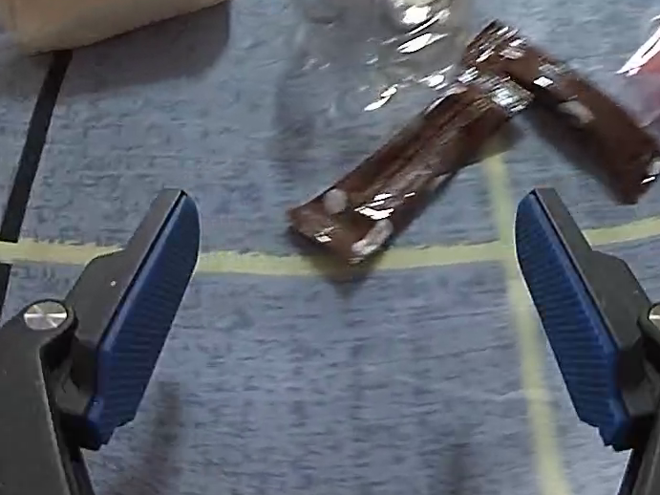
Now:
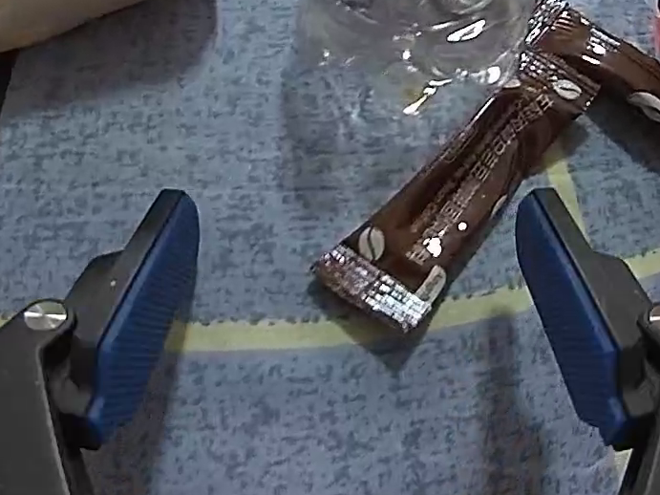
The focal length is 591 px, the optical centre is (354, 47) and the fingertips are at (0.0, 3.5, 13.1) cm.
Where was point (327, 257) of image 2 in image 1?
[300, 209]
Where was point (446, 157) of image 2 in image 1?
[397, 141]
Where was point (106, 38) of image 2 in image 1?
[143, 43]
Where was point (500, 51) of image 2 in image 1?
[445, 63]
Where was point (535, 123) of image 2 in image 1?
[475, 121]
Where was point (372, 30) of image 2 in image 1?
[349, 45]
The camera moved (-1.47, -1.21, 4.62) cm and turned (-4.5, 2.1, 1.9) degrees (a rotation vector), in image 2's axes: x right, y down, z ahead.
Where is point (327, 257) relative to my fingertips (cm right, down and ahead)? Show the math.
Same point in image 1: (300, 209)
Lens distortion: small
With the camera's turn undone = (300, 209) rotated by (4.5, -2.1, -1.9) degrees = (284, 163)
Shift in y = 163 - 257 = -94 px
Pixels from centre = 163 - 47 = 116 px
Depth = (focal length × move down - pixels from centre × move ahead) / shift = (591 × (-1.21) - 116 × 4.62) / (-94) = (-715.11 - 535.92) / (-94) = -1251.03 / (-94) = 13.3 cm
Right of the camera ≈ -0.6 cm
Down from the camera ≈ 4.9 cm
Offset = (right, down, depth) - fingertips = (-0.6, 4.9, 13.3) - (0.0, 3.5, 13.1) = (-0.6, 1.4, 0.2) cm
If I closed now, would that point be between the fingertips? maybe
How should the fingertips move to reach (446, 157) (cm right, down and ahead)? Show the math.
Same point in image 1: (397, 141)
Lens distortion: small
With the camera's turn undone = (397, 141) rotated by (4.5, -2.1, -1.9) degrees = (377, 93)
Shift in x = 377 - 446 = -69 px
Pixels from centre = 377 - 354 = 23 px
Depth = (focal length × move right - pixels from centre × move ahead) / shift = (591 × (-1.47) - 23 × 4.62) / (-69) = (-868.77 - 106.26) / (-69) = -975.03 / (-69) = 14.1 cm
Right of the camera = (x - centre x) × depth / focal length = (446 - 354) × 14.1 / 591 = 2.2 cm
Down from the camera = (y - centre y) × depth / focal length = (157 - 47) × 14.1 / 591 = 2.6 cm
Offset = (right, down, depth) - fingertips = (2.2, 2.6, 14.1) - (0.0, 3.5, 13.1) = (2.2, -0.9, 1.0) cm
If I closed now, would that point be between the fingertips? maybe
